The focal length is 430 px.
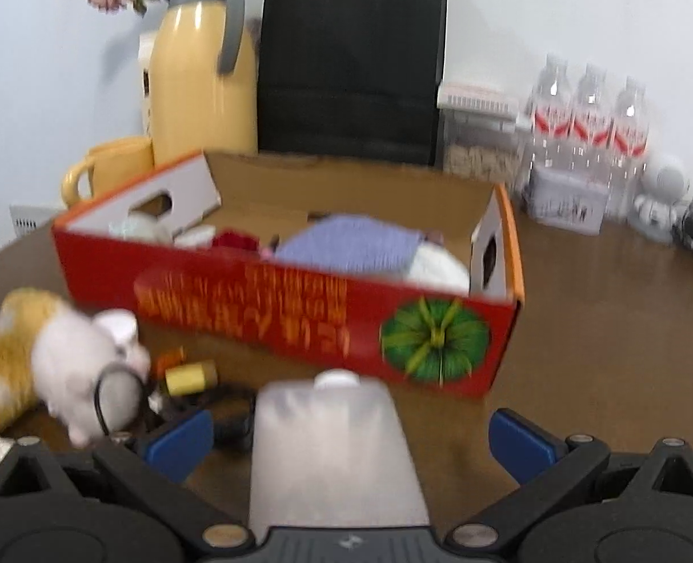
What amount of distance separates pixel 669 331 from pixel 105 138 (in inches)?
41.10

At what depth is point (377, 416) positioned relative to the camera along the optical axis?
161 mm

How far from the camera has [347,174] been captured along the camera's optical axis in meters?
0.423

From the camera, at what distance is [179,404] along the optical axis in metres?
0.197

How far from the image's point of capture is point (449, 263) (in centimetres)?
28.5

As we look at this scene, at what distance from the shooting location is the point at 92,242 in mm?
256

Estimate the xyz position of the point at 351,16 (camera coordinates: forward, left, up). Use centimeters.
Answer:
(48.4, -0.5, 35.2)

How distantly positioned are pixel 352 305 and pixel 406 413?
0.220 feet

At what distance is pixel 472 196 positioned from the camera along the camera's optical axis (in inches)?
15.67

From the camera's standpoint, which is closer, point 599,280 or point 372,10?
point 599,280

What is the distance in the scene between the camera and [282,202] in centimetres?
46.1

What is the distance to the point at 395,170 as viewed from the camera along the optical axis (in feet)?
1.338

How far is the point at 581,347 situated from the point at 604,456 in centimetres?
24.3

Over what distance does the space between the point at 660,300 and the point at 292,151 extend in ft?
1.678

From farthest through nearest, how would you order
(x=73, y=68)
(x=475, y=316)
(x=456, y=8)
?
(x=73, y=68) → (x=456, y=8) → (x=475, y=316)

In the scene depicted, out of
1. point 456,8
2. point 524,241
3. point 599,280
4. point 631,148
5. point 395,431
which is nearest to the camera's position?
point 395,431

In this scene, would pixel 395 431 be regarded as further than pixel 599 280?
No

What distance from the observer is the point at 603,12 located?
45.3 cm

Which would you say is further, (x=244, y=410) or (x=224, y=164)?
(x=224, y=164)

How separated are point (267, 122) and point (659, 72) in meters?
0.613

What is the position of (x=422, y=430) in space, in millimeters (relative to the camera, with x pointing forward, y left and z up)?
(215, -41, -79)

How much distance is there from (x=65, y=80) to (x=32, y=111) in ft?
0.582

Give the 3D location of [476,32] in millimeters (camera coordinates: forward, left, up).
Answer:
(537, -191, 377)
